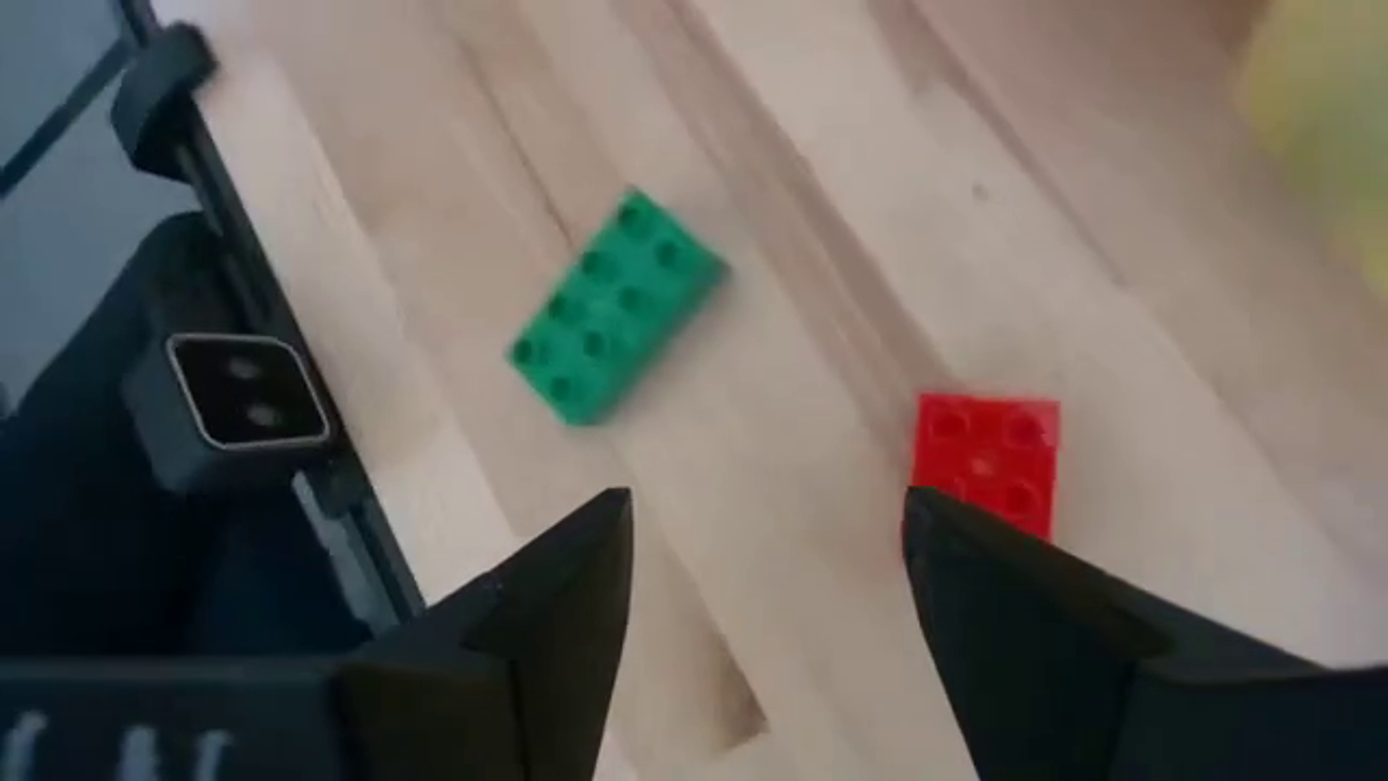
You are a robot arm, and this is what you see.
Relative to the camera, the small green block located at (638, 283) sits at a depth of 198 mm.
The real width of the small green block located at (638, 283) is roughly 35 mm.
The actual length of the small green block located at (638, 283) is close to 64 mm.
